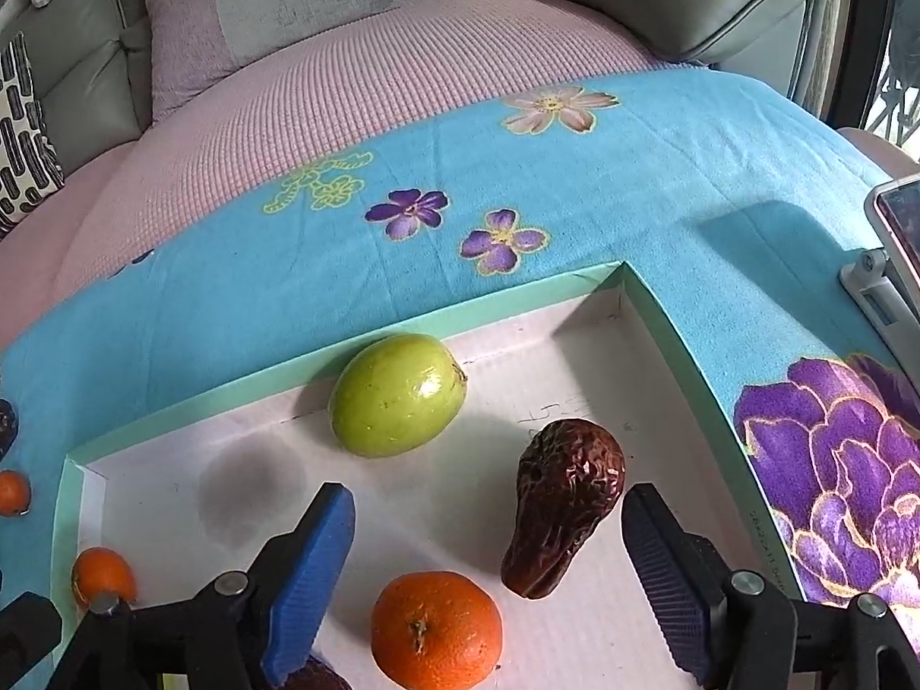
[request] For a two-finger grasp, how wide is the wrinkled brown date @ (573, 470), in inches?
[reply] 1.1 inches
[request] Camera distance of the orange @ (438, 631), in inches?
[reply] 4.3 inches
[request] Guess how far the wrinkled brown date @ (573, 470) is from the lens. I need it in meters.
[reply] 0.128 meters
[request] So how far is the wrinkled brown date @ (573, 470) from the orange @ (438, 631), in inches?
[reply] 2.3 inches
